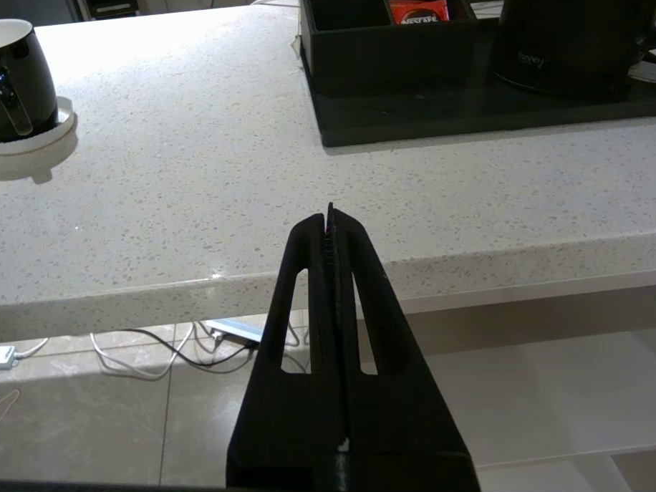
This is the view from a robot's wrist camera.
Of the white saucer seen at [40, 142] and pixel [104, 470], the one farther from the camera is pixel [104, 470].
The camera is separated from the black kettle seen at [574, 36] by 40.8 centimeters.
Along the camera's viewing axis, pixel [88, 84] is 48.0 centimeters out.
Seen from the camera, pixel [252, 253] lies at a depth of 29.2 centimeters.
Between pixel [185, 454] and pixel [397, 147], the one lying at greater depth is pixel [185, 454].
